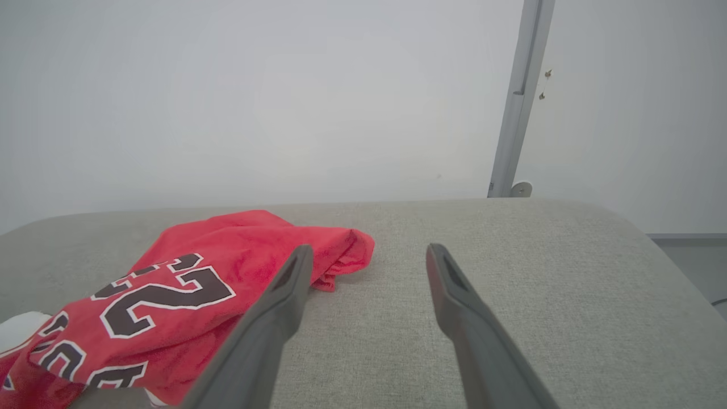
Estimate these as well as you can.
(1) distance from camera to point x=523, y=175?
A) 16.3 centimeters B) 64.2 centimeters C) 32.4 centimeters
Solution: B
(2) What depth does the camera see point x=577, y=370 at?
A) 31.0 centimeters B) 21.8 centimeters
Solution: B
(3) Which of these is closer to the viewer: point x=134, y=380 or point x=627, y=313?
A) point x=134, y=380 B) point x=627, y=313
Solution: A
(4) How far does point x=165, y=169 lie from the point of view of this shot?
A) 60.8 centimeters B) 112.7 centimeters
Solution: A
(5) Along the viewing direction, how far away is point x=671, y=341?
A) 37.0 centimeters B) 23.0 centimeters
Solution: B
(6) Now find how far point x=165, y=169 is from point x=93, y=108.
A) 44.0 centimeters B) 16.8 centimeters C) 27.2 centimeters D) 71.1 centimeters
Solution: B
(7) I want to know how far point x=93, y=108 is from the camera.
A) 52.8 centimeters B) 35.0 centimeters
Solution: A
